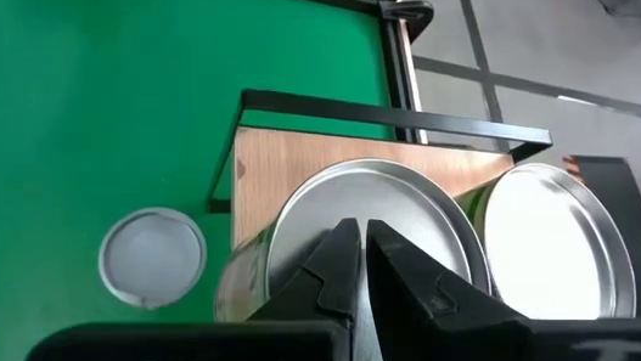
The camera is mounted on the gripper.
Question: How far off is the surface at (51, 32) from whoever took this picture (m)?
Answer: 0.341 metres

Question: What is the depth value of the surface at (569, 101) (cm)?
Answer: 200.0 centimetres

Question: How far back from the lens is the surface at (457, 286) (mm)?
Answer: 68 millimetres

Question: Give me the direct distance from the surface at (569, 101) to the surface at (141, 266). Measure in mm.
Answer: 2291 millimetres

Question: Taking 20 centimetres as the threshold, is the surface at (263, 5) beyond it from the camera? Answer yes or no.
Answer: yes

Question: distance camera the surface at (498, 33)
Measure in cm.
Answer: 199.1 centimetres

